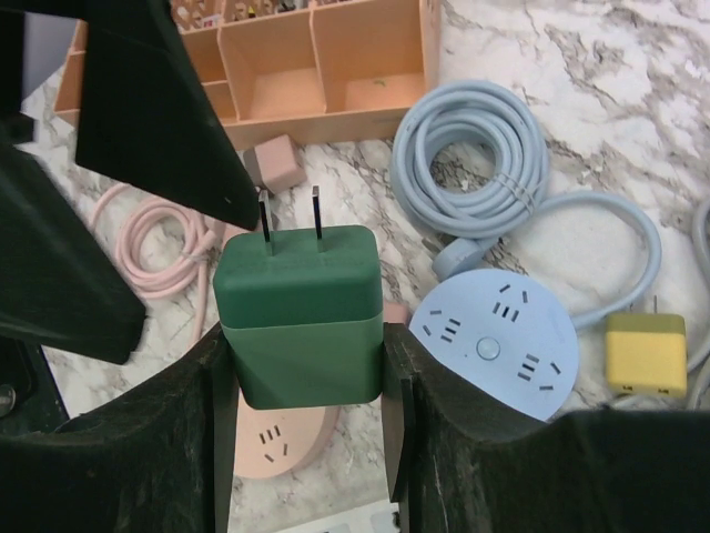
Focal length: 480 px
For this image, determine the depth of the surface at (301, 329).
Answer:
about 117 millimeters
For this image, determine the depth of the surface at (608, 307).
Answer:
about 312 millimeters
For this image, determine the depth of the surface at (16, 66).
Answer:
about 154 millimeters
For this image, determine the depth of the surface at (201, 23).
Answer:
about 490 millimeters
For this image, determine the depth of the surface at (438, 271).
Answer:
about 339 millimeters
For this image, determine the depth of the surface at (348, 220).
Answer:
about 400 millimeters
